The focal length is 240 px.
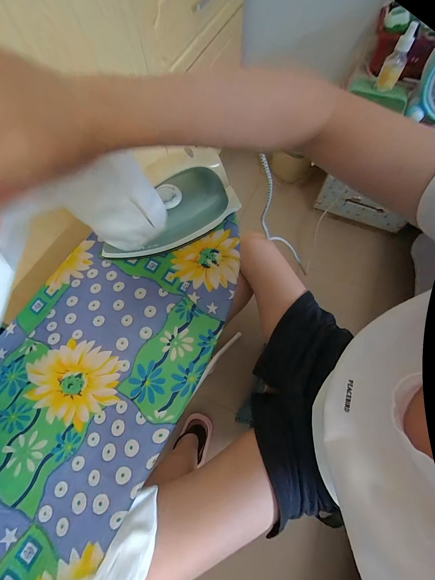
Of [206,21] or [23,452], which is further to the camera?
[206,21]

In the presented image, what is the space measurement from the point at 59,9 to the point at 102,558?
712 mm

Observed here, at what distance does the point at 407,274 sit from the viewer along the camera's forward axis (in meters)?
0.86

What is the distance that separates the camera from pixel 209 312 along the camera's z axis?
0.37 metres

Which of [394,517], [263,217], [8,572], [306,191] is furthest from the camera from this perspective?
[306,191]

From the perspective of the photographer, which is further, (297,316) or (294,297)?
(294,297)

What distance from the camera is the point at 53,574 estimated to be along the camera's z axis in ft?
0.87

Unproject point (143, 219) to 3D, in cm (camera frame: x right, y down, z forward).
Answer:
(-9.4, -9.0, 30.9)

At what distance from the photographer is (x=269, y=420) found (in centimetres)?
53.6

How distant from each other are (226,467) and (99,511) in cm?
22.6

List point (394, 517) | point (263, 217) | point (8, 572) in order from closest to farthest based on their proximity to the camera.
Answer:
point (394, 517)
point (8, 572)
point (263, 217)

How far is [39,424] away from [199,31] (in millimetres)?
1010

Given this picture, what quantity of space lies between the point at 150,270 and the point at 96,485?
0.29 m

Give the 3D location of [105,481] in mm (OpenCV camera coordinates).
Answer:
(-137, 233, 296)

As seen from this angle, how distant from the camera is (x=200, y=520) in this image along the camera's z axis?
1.266 ft

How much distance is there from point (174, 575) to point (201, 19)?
116.3 cm

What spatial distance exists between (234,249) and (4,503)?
44.6 centimetres

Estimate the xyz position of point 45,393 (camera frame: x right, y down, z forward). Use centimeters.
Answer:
(-23.6, 14.3, 33.5)

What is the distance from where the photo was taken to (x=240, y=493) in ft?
1.34

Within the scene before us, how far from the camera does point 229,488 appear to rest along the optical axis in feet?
1.36

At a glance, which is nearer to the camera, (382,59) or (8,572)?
(8,572)

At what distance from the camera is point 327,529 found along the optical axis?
42.7 cm

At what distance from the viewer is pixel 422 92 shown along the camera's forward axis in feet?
1.95
